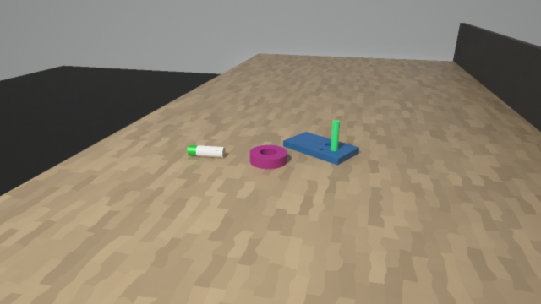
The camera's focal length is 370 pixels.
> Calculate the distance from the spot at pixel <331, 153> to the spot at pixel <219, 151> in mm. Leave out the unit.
214
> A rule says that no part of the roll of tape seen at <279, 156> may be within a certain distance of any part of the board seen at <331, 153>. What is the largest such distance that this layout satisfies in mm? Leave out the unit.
39
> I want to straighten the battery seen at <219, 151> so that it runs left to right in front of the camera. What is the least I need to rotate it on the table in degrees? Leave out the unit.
9
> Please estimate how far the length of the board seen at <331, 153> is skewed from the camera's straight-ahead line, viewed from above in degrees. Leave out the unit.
47
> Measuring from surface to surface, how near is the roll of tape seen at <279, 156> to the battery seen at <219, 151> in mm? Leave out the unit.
52
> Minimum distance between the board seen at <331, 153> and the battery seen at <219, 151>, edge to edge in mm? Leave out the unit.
125
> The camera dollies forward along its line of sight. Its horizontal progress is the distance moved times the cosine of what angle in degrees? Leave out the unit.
23
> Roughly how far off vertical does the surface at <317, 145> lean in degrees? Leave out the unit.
89
